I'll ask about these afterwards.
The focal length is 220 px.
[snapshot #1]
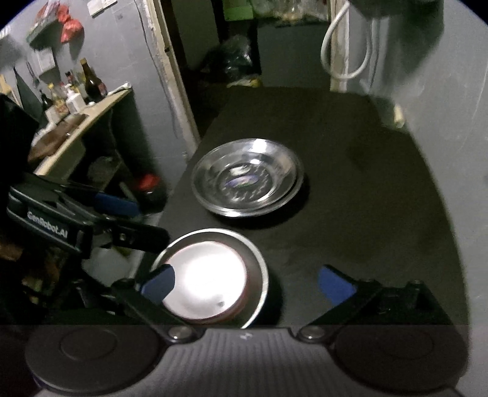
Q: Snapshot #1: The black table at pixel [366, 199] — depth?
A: The picture puts the black table at pixel [366, 199] at a depth of 33.1 centimeters.
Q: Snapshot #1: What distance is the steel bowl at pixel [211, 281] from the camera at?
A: The steel bowl at pixel [211, 281] is at a depth of 22.5 centimeters.
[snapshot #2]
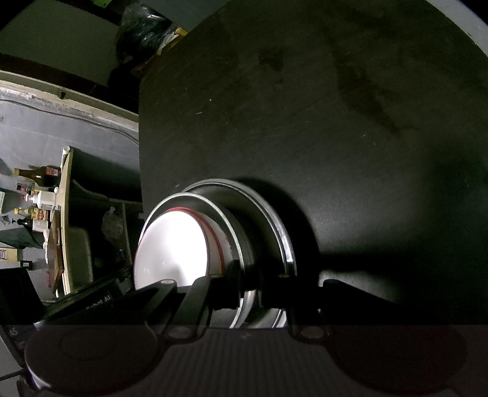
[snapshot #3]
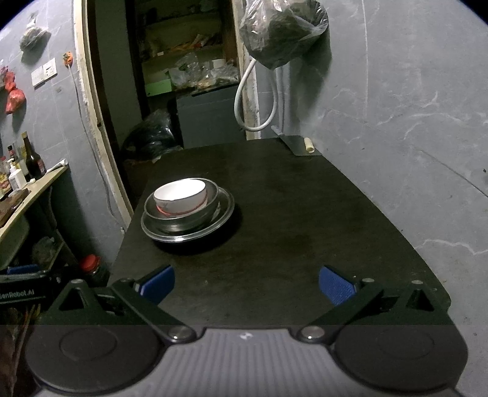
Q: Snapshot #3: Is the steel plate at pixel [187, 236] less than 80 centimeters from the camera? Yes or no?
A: Yes
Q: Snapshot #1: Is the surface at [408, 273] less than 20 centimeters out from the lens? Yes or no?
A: No
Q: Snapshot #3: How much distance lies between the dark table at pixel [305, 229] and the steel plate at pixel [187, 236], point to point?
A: Taking depth into account, the dark table at pixel [305, 229] and the steel plate at pixel [187, 236] are 19.0 centimeters apart.
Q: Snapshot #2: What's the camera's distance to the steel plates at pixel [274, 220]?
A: Along the camera's viewing axis, the steel plates at pixel [274, 220] are 15.0 centimeters out.
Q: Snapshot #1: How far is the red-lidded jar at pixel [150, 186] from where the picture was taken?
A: The distance from the camera to the red-lidded jar at pixel [150, 186] is 127.9 centimeters.
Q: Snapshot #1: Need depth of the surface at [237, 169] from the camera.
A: The surface at [237, 169] appears at a camera distance of 39.2 centimeters.
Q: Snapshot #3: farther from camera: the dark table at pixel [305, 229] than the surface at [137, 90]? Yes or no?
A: No
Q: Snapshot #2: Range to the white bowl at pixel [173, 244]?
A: The distance from the camera to the white bowl at pixel [173, 244] is 14.4 centimeters.
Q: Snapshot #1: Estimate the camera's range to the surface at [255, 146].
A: Relative to the camera, the surface at [255, 146] sits at a depth of 39.6 centimeters.
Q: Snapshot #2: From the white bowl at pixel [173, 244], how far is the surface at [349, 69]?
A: distance from the white bowl at pixel [173, 244] to the surface at [349, 69] is roughly 21.3 centimeters
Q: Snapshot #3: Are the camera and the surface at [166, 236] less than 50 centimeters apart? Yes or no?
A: Yes
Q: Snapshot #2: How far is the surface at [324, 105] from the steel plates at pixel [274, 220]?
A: Straight-line distance, the surface at [324, 105] to the steel plates at pixel [274, 220]: 11.6 centimeters.
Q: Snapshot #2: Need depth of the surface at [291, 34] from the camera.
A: The range from the camera to the surface at [291, 34] is 20.0 centimeters.
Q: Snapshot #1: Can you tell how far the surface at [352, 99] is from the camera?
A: The scene depth at the surface at [352, 99] is 54.4 centimeters.
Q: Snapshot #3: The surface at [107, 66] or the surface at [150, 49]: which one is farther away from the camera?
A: For the surface at [107, 66] versus the surface at [150, 49], the deeper object is the surface at [150, 49].
